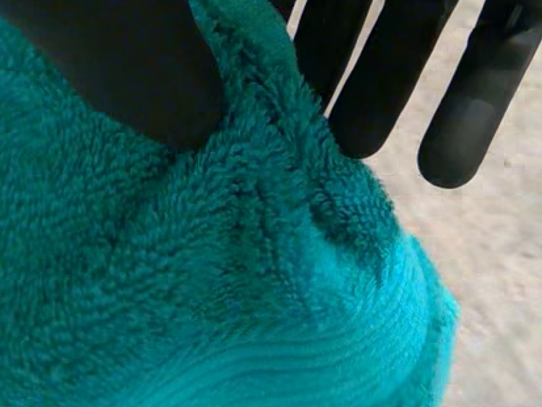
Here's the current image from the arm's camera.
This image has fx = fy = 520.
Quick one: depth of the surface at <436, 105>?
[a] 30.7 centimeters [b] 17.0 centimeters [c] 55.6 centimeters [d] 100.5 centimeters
c
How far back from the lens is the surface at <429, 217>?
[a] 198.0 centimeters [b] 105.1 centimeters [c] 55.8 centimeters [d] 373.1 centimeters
c
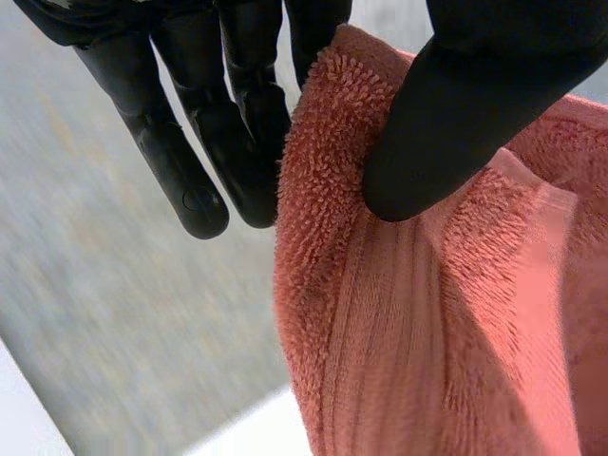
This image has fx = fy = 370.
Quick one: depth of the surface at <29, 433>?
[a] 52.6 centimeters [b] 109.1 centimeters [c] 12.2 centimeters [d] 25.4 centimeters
a
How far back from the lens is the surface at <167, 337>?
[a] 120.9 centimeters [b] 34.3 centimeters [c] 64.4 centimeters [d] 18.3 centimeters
c
